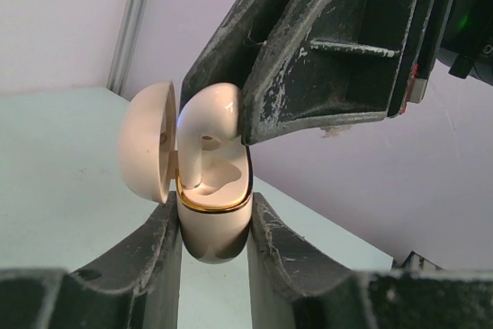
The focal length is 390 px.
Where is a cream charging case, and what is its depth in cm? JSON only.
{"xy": [212, 203], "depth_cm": 10.6}
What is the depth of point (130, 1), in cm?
83.3
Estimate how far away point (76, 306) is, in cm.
4.2
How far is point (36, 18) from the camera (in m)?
0.67
